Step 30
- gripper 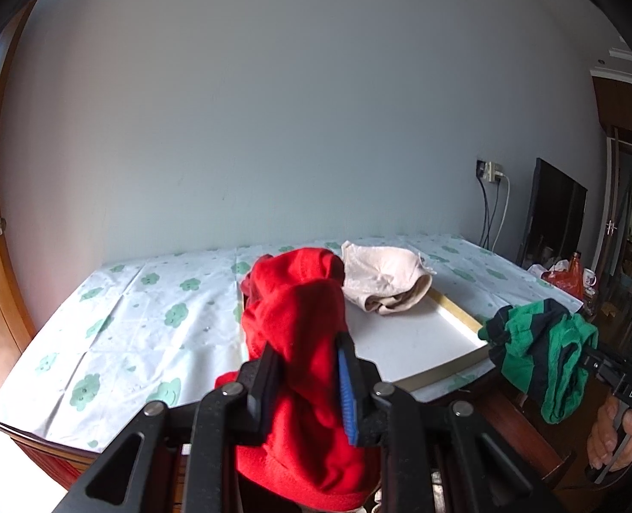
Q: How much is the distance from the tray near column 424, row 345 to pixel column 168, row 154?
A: 68.3 centimeters.
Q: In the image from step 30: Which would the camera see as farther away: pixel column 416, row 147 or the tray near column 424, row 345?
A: Pixel column 416, row 147.
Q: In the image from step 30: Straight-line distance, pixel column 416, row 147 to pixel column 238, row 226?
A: 58.3 centimeters.
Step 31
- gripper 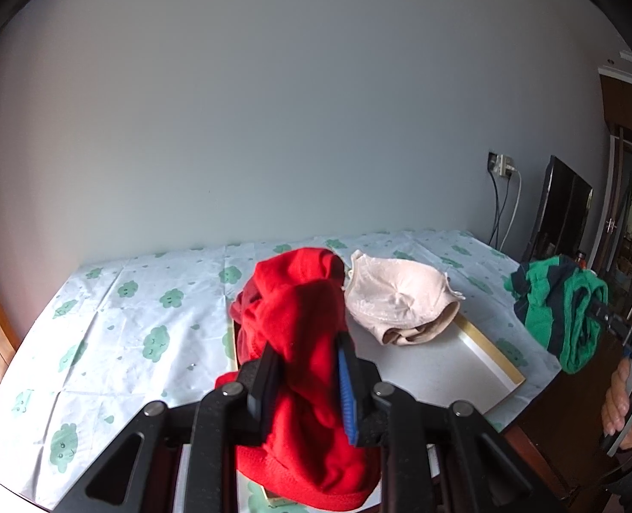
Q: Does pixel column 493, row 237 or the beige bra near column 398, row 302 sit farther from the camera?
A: Pixel column 493, row 237.
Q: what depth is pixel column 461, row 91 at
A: 60.5 centimeters.
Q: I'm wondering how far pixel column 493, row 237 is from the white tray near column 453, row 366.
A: 84.2 centimeters.
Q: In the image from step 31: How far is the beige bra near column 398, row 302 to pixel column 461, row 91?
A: 72.7 centimeters.
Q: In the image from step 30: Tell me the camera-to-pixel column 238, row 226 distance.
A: 67.3 centimeters.
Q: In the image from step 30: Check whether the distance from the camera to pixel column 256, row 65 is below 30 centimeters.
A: Nope.
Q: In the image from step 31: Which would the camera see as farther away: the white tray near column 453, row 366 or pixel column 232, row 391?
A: The white tray near column 453, row 366.
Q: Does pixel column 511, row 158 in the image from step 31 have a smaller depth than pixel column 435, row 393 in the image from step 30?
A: Nope.
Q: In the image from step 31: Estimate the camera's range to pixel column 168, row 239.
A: 54.9 centimeters.
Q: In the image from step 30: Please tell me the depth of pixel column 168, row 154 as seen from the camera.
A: 55.6 centimeters.
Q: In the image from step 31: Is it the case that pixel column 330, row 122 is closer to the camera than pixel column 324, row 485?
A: Nope.
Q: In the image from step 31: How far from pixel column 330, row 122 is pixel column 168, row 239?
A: 46.1 centimeters.
